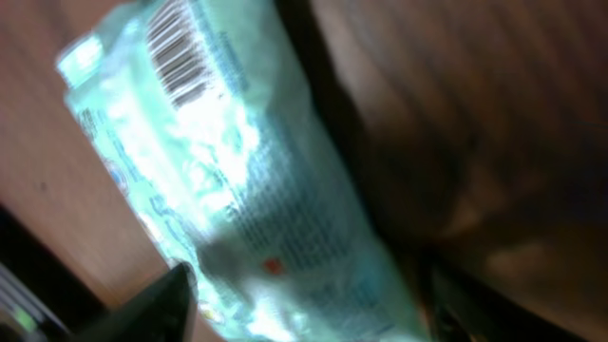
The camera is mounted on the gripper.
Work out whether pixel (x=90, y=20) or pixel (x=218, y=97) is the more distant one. Pixel (x=90, y=20).
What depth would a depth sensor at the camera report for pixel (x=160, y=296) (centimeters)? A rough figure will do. 7 cm.
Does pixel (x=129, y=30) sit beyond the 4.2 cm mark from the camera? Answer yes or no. Yes.
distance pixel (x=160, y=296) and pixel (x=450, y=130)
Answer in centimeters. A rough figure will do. 8 cm.
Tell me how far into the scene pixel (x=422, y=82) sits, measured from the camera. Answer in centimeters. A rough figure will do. 7 cm.
